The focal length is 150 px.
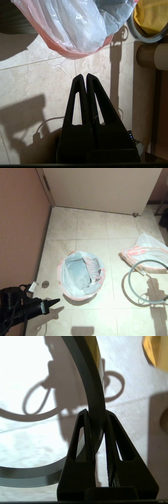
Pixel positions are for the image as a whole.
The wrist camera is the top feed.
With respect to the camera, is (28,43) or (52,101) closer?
(28,43)

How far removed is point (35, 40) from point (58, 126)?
0.31 m

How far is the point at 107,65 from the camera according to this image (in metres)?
0.72

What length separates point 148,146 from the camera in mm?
1311

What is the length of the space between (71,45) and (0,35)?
280 millimetres

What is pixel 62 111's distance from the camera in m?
0.55

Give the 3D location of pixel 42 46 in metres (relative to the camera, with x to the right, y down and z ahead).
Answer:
(-0.128, -0.113, 0.452)

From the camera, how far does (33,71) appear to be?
0.44 metres

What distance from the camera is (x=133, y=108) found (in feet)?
3.23

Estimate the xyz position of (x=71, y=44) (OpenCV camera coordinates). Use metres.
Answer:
(-0.015, -0.045, 0.170)

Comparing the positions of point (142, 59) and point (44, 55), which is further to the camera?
point (142, 59)

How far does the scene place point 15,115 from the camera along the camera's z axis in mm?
415

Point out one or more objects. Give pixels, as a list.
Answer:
- bin (1, 18)

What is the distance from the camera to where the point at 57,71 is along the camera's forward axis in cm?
51.0

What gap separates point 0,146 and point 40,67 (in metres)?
0.25

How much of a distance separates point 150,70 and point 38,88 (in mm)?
885

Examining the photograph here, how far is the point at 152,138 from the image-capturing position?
4.303 feet

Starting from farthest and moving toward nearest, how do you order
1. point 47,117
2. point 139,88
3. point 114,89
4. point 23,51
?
1. point 139,88
2. point 114,89
3. point 47,117
4. point 23,51
